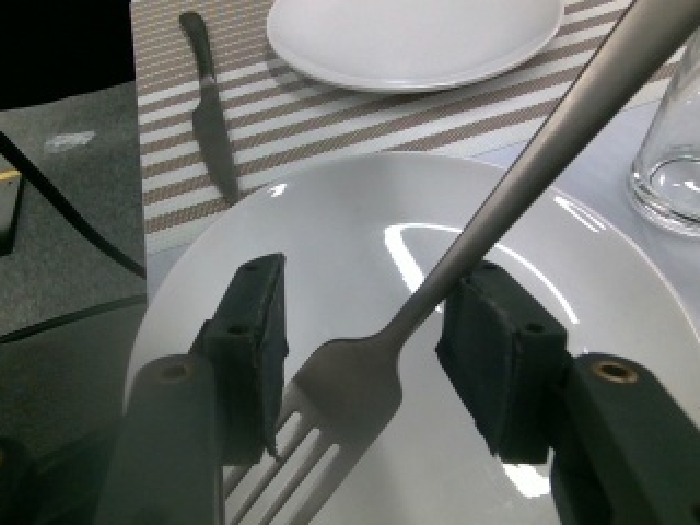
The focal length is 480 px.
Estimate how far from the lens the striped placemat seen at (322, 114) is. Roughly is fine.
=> 30 centimetres.
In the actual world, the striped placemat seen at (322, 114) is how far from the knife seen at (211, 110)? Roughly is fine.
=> 7 centimetres.
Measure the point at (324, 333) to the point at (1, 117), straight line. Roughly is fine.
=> 187 centimetres.
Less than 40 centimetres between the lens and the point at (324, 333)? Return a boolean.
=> True
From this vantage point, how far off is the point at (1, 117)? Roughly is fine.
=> 155 centimetres.
